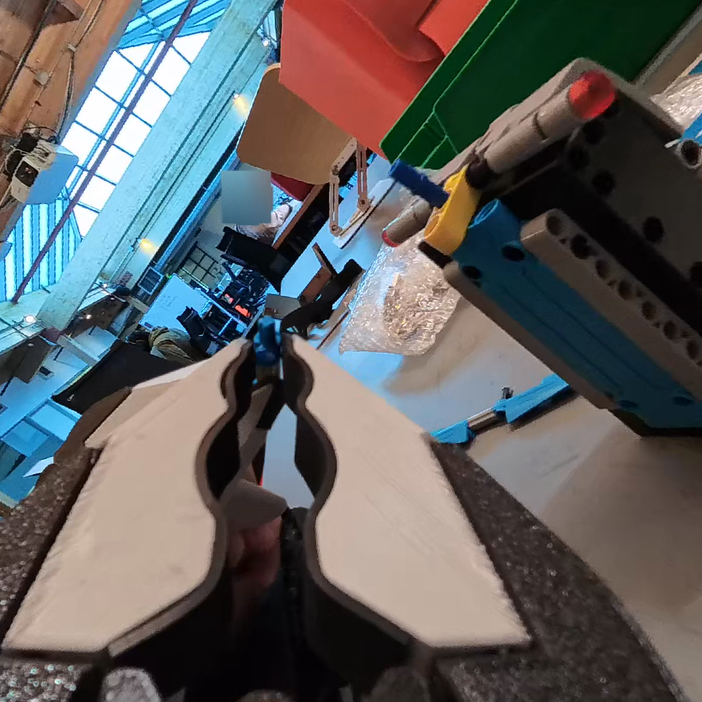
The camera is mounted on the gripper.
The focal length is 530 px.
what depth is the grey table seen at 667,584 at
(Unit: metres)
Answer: About 0.16 m from the camera.
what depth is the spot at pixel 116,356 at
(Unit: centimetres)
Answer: The camera is 142 cm from the spot at pixel 116,356.
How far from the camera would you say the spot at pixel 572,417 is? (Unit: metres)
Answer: About 0.23 m from the camera.
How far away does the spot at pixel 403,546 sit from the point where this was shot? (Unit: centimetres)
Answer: Approximately 8 cm.
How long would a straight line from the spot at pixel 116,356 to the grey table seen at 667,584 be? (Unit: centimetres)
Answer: It comes to 147 cm.
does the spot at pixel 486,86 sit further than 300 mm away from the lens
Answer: yes
